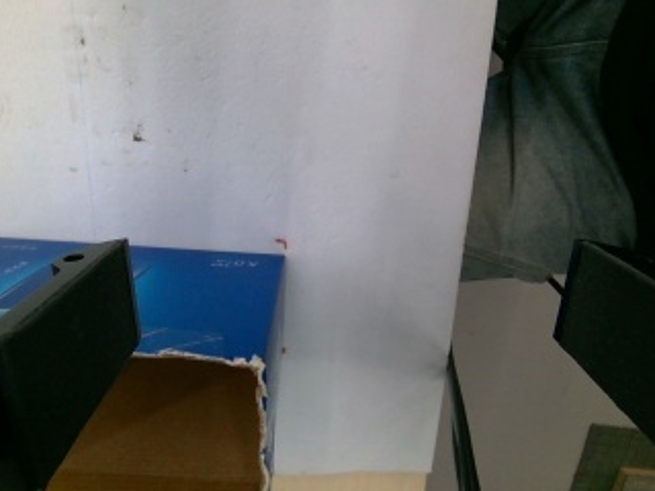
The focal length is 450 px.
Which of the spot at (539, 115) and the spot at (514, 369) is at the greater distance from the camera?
The spot at (514, 369) is deeper.
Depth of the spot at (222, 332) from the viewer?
The spot at (222, 332) sits about 22.0 centimetres away.
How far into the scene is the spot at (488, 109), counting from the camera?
Maybe 44.7 centimetres.
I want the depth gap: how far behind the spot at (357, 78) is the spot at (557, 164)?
Around 9.7 centimetres deeper.
